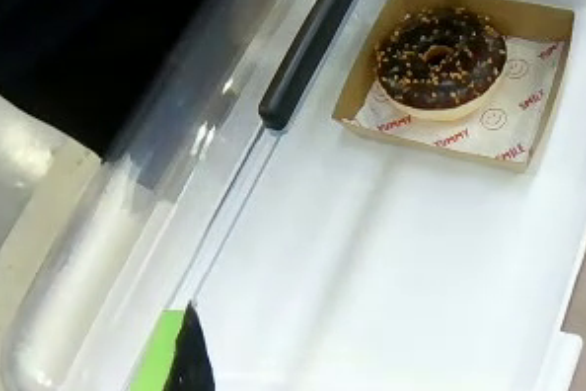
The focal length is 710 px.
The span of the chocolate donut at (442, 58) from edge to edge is 90 mm.
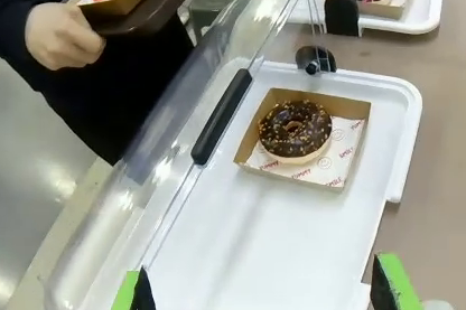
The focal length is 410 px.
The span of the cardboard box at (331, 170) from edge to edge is 146 mm.
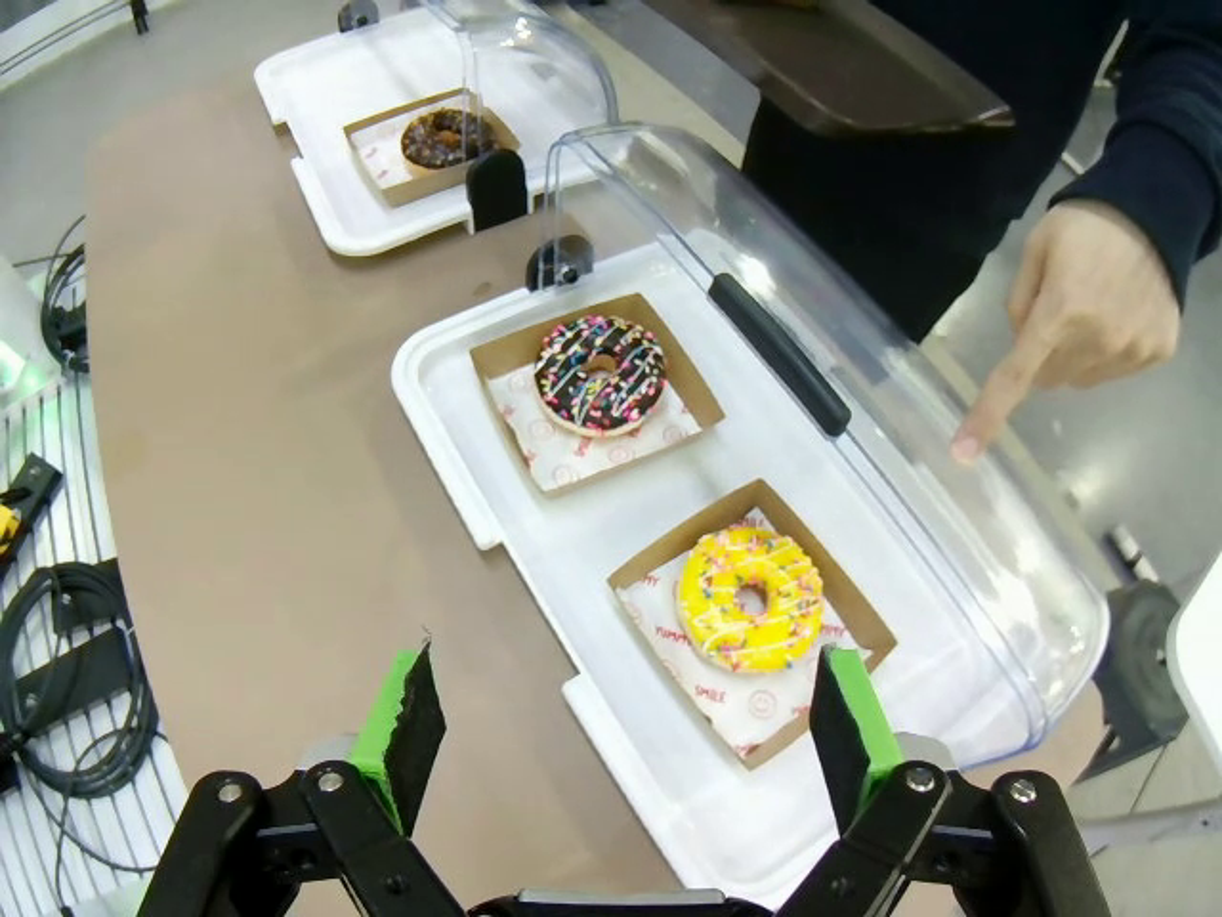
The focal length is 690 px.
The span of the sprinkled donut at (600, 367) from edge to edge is 90 mm.
